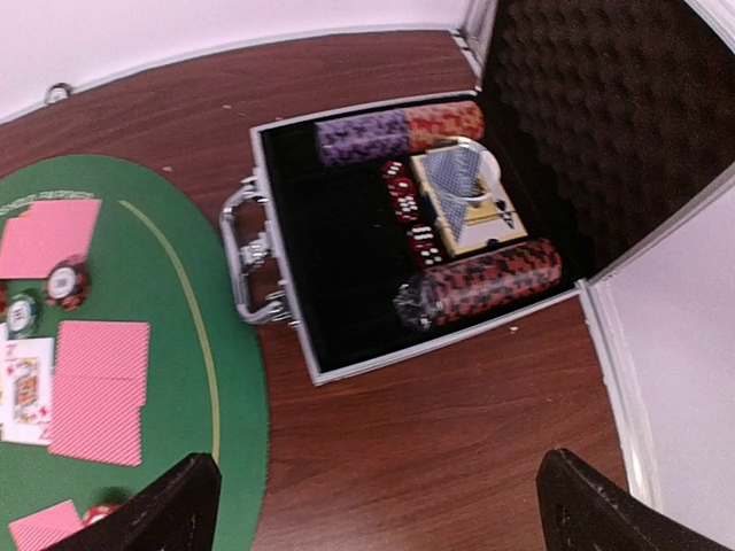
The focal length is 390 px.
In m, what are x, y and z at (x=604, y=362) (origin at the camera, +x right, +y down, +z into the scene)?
(0.193, 0.075, 0.280)

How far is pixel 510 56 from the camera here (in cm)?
27.2

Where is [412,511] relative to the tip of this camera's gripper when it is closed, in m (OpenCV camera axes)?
(0.026, 0.109, 0.140)

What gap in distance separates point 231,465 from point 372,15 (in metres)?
0.491

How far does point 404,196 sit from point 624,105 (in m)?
0.173

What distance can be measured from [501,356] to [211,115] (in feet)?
1.102

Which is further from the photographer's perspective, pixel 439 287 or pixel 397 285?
pixel 397 285

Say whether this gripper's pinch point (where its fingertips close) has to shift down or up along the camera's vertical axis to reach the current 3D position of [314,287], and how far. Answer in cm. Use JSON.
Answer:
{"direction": "up", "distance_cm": 4.5}

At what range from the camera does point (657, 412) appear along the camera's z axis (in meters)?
0.250

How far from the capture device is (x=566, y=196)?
273 mm

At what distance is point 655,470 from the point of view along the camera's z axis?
24.5cm

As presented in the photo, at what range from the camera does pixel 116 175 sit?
300mm

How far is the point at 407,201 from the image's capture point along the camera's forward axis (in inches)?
11.53

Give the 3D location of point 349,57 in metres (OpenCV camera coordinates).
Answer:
(-0.025, -0.233, 0.379)

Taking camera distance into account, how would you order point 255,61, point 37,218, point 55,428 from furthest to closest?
point 255,61 > point 37,218 > point 55,428

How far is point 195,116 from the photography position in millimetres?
333

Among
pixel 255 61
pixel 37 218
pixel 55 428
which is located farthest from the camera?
pixel 255 61

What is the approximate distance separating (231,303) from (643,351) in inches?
12.98

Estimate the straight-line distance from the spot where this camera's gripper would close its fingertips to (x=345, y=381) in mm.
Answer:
171

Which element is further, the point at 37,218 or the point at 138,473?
the point at 37,218

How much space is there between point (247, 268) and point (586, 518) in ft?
0.830

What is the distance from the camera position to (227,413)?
24.2 centimetres

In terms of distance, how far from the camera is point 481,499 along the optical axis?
238mm

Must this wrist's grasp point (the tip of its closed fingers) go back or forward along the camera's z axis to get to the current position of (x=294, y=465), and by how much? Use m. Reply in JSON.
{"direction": "forward", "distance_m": 0.145}

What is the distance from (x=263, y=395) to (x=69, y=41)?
45.6cm

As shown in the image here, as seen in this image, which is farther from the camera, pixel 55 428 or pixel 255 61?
pixel 255 61

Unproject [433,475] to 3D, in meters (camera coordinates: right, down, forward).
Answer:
(0.042, 0.140, 0.242)
